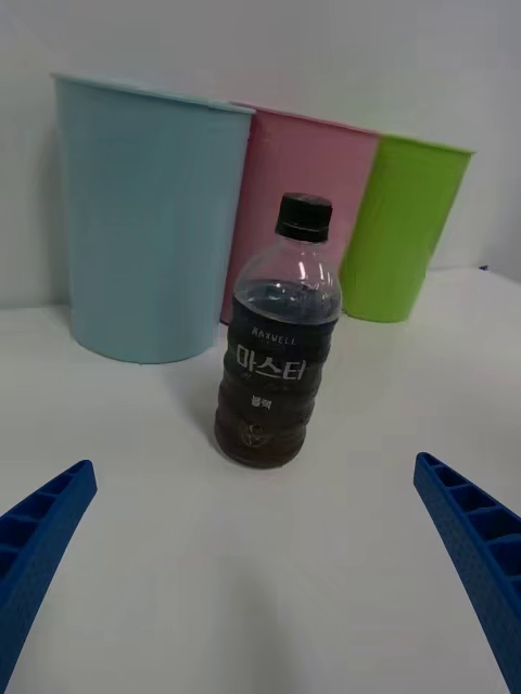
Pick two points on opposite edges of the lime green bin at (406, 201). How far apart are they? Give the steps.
Real size ~ 22.0 cm
Edge pixels: (371, 319), (427, 143)
Size in the image = sqrt((427 - 371)**2 + (319 - 143)**2) = 185 px
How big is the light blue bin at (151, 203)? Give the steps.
Real size ~ 22.0 cm
Edge pixels: (111, 356), (154, 91)
Size in the image = sqrt((154 - 111)**2 + (356 - 91)**2) = 268 px
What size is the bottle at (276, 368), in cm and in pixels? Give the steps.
Real size ~ 18.3 cm
Edge pixels: (261, 466), (304, 194)
Size in the image = sqrt((304 - 261)**2 + (466 - 194)**2) = 275 px
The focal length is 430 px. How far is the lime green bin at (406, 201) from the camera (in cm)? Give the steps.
Depth = focal length * real size / size in the image = 430 * 22.0 / 185 = 51.1 cm
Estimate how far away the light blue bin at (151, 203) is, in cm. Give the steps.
Depth = focal length * real size / size in the image = 430 * 22.0 / 268 = 35.3 cm
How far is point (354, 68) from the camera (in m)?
0.531
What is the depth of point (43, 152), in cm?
39.9
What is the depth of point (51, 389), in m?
0.345
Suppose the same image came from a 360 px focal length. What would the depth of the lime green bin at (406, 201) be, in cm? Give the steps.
Depth = focal length * real size / size in the image = 360 * 22.0 / 185 = 42.8 cm
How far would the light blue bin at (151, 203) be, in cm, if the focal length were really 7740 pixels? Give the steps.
Depth = focal length * real size / size in the image = 7740 * 22.0 / 268 = 635.4 cm
